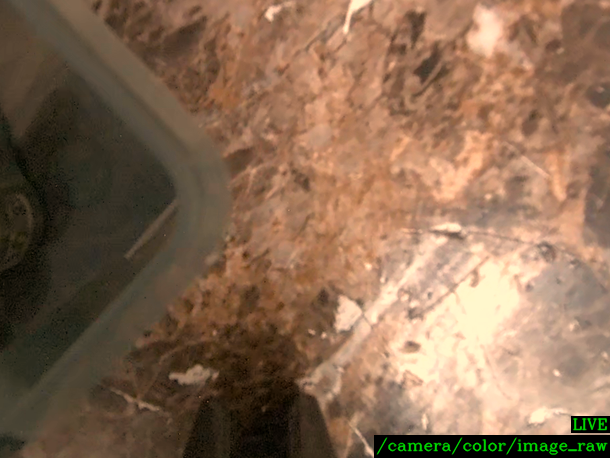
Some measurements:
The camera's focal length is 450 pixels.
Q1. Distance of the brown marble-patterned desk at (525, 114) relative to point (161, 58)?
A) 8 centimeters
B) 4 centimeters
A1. A)

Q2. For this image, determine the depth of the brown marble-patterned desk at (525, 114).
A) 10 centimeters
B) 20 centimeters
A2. A)

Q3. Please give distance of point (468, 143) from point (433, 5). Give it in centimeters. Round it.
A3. 3 centimeters.

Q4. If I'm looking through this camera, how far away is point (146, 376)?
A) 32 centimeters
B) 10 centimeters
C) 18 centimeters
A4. B)

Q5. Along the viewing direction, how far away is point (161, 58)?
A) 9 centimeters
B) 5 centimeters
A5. A)

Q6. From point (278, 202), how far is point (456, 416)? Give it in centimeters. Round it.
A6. 6 centimeters.

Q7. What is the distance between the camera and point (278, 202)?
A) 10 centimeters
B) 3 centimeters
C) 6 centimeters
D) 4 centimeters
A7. A)

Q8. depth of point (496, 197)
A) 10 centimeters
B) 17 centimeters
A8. A)

